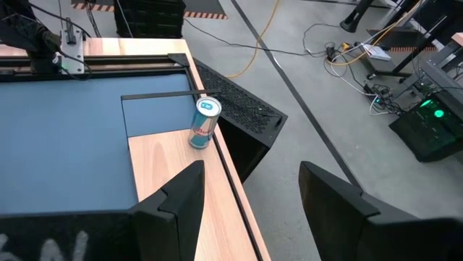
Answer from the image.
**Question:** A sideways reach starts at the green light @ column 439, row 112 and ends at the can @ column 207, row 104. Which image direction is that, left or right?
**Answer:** left

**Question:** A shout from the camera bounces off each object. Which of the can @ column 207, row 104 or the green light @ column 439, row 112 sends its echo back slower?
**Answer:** the green light

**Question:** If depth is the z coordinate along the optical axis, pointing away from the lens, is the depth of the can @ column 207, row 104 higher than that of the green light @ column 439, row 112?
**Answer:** no

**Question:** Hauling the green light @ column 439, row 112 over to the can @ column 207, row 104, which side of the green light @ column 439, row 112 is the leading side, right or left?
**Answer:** left

